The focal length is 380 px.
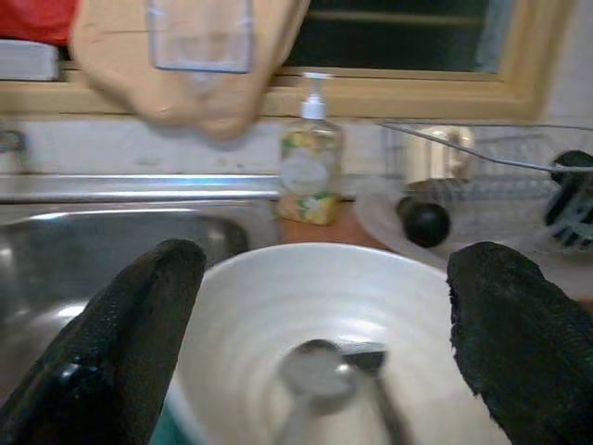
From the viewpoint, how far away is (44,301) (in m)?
0.49

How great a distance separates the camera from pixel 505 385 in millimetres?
74

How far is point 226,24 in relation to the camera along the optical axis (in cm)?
47.7

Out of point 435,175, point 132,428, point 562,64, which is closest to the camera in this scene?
point 132,428

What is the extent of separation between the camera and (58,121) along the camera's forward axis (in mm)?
535

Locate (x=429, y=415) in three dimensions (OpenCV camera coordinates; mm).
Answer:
(66, 98, 185)

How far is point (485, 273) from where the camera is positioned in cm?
8.1

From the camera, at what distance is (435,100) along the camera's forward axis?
582 mm

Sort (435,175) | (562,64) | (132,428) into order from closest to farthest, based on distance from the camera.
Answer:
(132,428) → (435,175) → (562,64)

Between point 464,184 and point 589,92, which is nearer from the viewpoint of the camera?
point 464,184

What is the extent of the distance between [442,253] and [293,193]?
19.5cm

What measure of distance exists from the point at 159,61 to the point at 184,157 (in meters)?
0.14

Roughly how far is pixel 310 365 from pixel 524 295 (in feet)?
0.54

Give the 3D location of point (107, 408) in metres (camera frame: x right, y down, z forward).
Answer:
(-0.029, 0.030, 0.058)

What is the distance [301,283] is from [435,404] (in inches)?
3.88

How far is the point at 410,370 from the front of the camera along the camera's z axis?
207 mm

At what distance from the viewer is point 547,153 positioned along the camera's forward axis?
2.010 feet

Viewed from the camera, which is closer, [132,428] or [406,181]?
[132,428]

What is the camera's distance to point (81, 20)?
0.48 metres

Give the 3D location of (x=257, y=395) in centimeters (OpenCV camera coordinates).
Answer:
(-2.1, 9.3, 19.6)

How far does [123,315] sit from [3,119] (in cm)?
62.0

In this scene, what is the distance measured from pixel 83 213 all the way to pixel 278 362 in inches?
15.48

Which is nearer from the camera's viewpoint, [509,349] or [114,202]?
[509,349]
